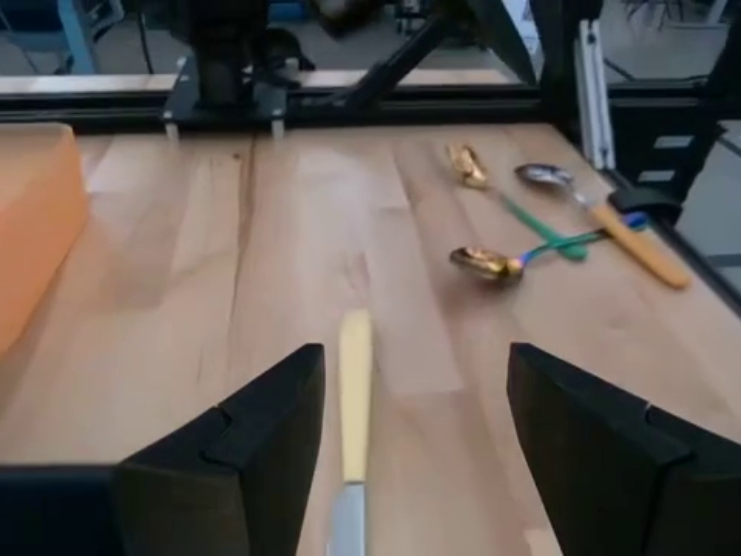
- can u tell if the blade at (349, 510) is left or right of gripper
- Left
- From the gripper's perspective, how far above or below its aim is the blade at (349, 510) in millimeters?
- 117 millimeters down
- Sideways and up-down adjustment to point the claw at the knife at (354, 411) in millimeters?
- 20 millimeters left; 95 millimeters down
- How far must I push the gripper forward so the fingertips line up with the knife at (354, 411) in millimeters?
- Roughly 123 millimeters
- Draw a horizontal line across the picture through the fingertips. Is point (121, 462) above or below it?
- Below
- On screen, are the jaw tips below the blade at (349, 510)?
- No
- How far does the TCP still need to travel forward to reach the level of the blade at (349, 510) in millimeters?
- Roughly 79 millimeters
